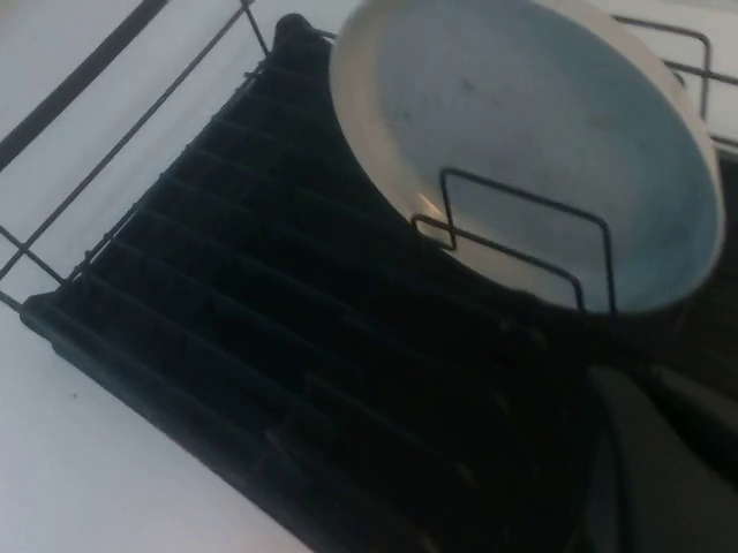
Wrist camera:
**Question:** How far does the camera sit from the surface at <401, 338>?
A: 391 mm
B: 247 mm
**Answer:** A

**Question:** How far does the camera sit from the surface at <209, 391>?
A: 198 mm
B: 799 mm
C: 1608 mm
D: 397 mm
**Answer:** D

**Question:** How far does the camera sit from the surface at <386, 387>?
A: 65 mm
B: 378 mm
C: 210 mm
D: 117 mm
**Answer:** B

**Question:** How far does the camera sit from the surface at <51, 439>?
A: 436 mm
B: 254 mm
C: 86 mm
D: 148 mm
**Answer:** A

**Question:** How far does the camera sit from the surface at <265, 190>?
A: 771 mm
B: 472 mm
**Answer:** B

**Question:** How far does the camera sit from the surface at <382, 103>?
A: 357 mm
B: 222 mm
**Answer:** A

**Question:** In the actual world, the surface at <193, 161> is how far from the surface at <265, 190>?
A: 70 mm
B: 107 mm
**Answer:** A

**Question:** What is the direct line distance between the surface at <401, 338> and the surface at <209, 391>?
A: 114 mm
B: 62 mm
C: 209 mm
D: 383 mm
**Answer:** A

